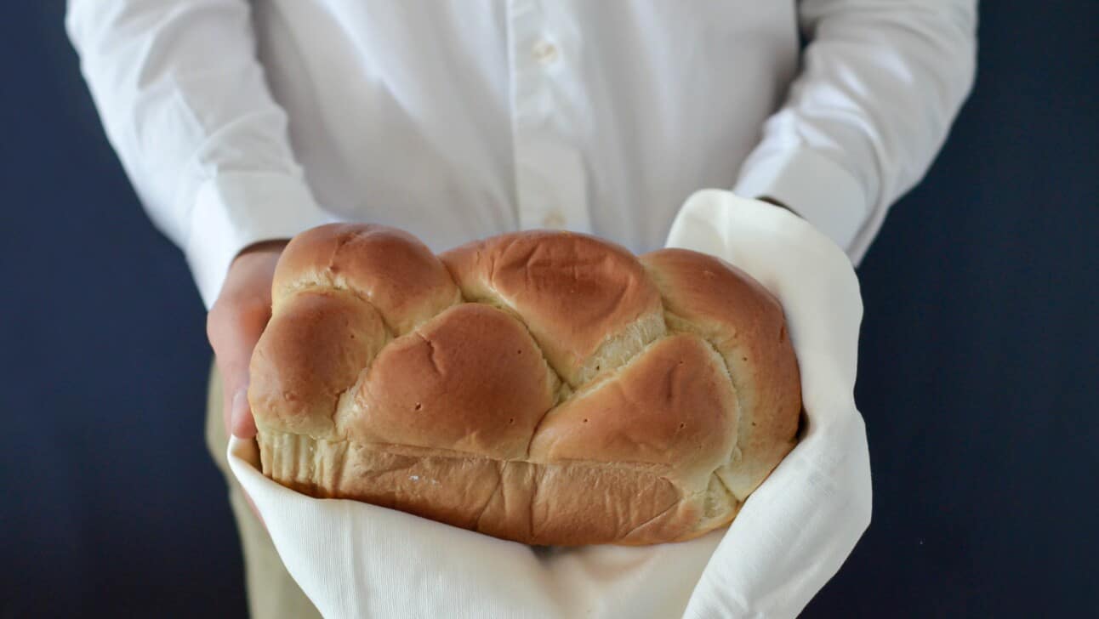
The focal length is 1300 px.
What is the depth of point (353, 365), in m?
0.590
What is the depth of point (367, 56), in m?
0.813
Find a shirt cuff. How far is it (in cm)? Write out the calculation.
Location: (243, 221)
Edges: (187, 259), (304, 182)
Size in pixels = sqrt((304 - 187)**2 + (259 - 182)**2) = 140 px
True size ~ 8.5 cm
Distance = focal length * true size / size in pixels = 1300 * 8.5 / 140 = 78.9 cm
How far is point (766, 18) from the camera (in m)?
0.838
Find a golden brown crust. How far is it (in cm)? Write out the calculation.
Location: (522, 383)
Edges: (254, 360), (799, 409)
Size in pixels = sqrt((799 - 254)**2 + (409 - 360)**2) = 547 px
True size ~ 25.6 cm
Distance = focal length * true size / size in pixels = 1300 * 25.6 / 547 = 60.8 cm
